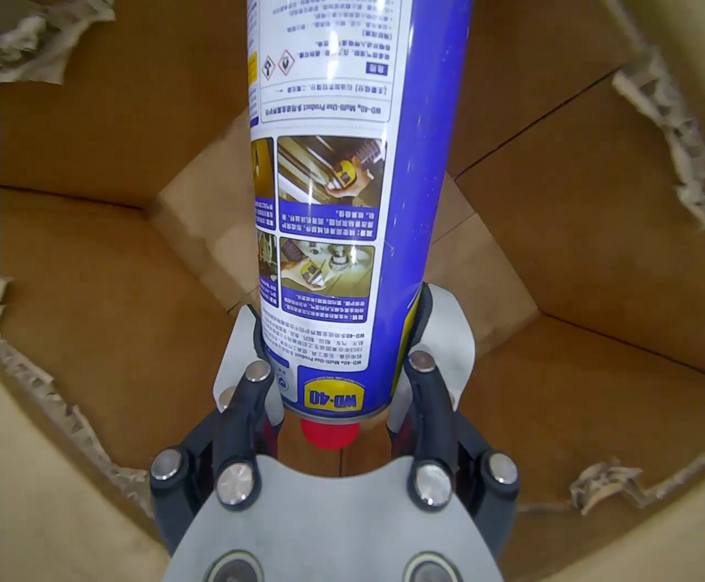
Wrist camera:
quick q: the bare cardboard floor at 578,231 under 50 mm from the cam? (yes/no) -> no
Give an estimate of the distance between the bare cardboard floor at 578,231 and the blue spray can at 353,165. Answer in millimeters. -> 139
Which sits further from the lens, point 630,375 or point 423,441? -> point 630,375
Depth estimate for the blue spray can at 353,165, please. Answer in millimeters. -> 65
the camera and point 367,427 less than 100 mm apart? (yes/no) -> no
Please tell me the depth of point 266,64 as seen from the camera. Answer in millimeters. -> 63
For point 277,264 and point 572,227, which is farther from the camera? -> point 572,227
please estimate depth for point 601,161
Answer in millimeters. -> 98
